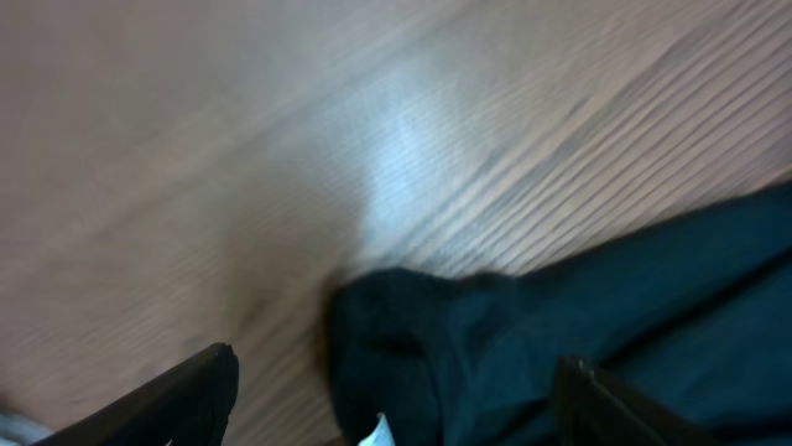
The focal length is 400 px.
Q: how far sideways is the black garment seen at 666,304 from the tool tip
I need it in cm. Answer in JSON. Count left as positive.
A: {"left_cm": -19}
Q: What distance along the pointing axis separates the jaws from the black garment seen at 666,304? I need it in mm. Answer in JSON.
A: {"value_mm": 153}
